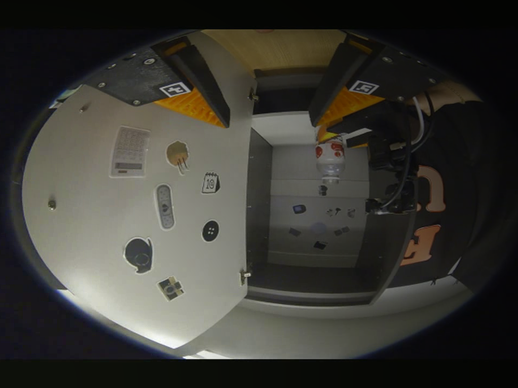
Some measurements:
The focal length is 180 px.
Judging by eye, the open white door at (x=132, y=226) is 5.3 inches from the camera.
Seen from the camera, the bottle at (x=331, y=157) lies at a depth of 13.3 inches.
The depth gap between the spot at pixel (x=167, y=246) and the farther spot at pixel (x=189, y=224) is 1.6 inches.
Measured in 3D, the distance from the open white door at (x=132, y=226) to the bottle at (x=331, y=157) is 14.5 inches.
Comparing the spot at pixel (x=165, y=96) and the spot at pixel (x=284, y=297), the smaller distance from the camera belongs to the spot at pixel (x=165, y=96).
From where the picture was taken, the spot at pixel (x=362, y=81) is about 2.2 inches away.
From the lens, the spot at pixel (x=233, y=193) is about 13.5 inches away.
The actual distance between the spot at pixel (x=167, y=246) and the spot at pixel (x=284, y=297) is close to 17.4 inches.
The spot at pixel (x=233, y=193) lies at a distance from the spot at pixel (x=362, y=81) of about 12.2 inches.
